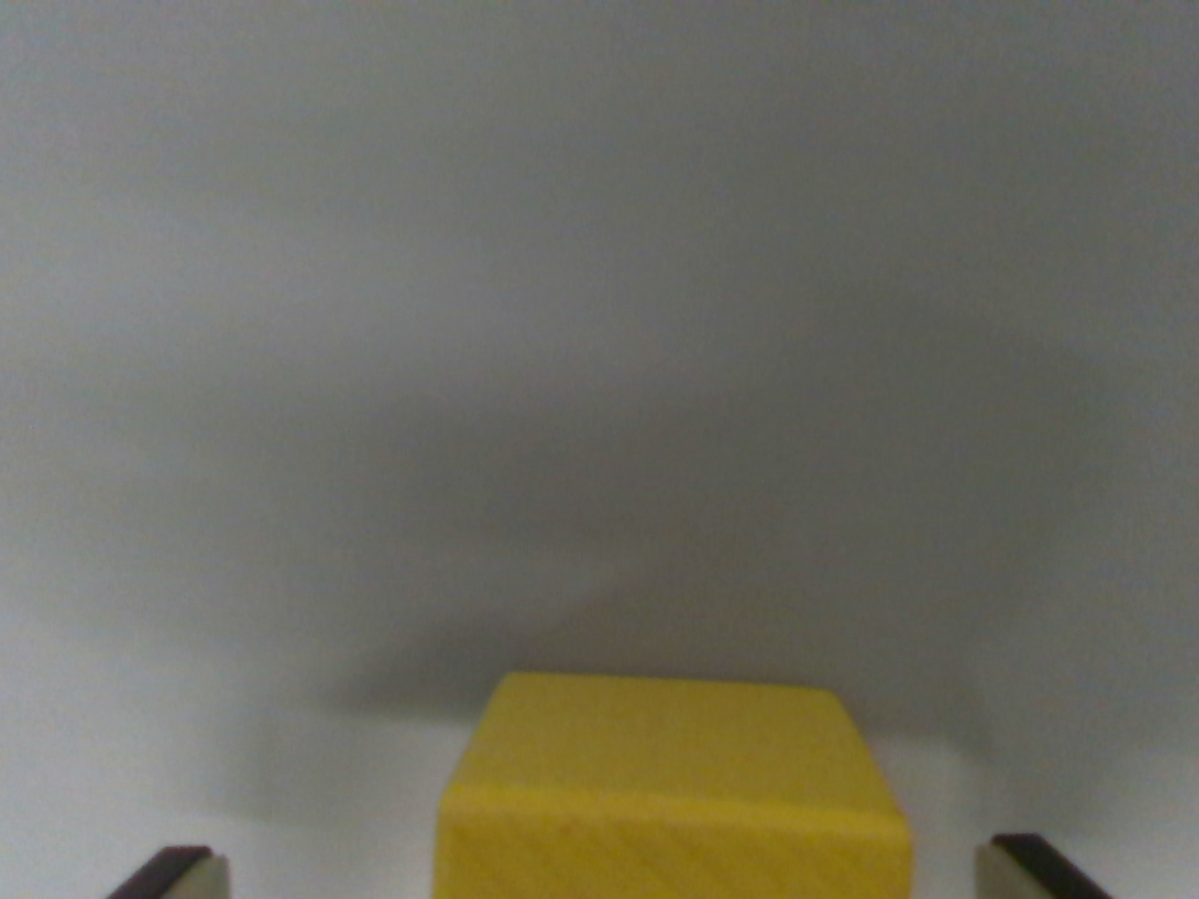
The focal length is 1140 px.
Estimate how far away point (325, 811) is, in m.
0.148
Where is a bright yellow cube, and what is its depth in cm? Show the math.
Pixel: (596, 787)
Endpoints: (448, 786), (885, 786)
Apparent size = 885 - 448 = 437 px
Actual size ≈ 4.2 cm
Distance from the camera = focal length · actual size / apparent size = 1140 · 4.2 / 437 = 11.0 cm
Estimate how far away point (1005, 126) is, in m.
0.136
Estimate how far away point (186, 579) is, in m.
0.145
